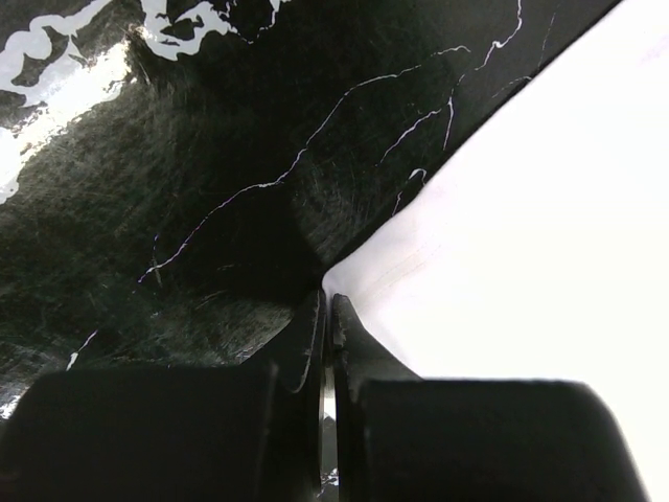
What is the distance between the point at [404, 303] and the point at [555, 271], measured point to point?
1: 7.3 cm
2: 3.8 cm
1
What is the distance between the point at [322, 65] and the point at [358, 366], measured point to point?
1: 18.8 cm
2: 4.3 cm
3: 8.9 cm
3
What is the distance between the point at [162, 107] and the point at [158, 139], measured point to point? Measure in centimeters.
0.9 cm
